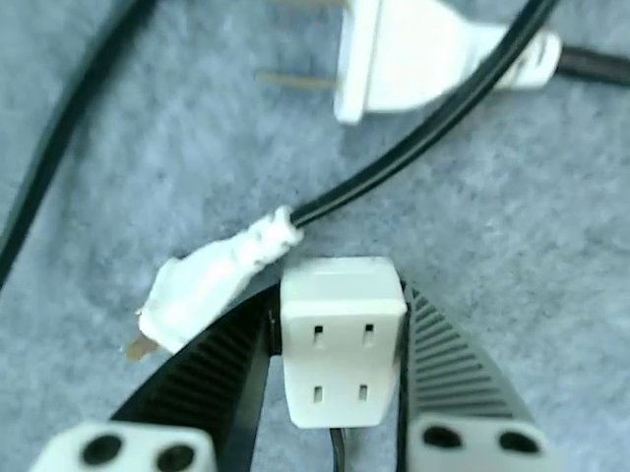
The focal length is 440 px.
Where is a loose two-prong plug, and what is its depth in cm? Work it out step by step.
Pixel: (207, 289)
Edges: (184, 257), (228, 304)
Apparent span = sqrt((228 - 184)**2 + (304 - 257)**2) = 64 px
Actual span ~ 1.7 cm
Distance = focal length * actual span / apparent span = 440 * 1.7 / 64 = 11.7 cm
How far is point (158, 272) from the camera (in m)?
0.122
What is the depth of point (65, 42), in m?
0.091
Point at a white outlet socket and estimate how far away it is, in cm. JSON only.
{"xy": [344, 338], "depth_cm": 11.2}
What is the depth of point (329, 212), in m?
0.103
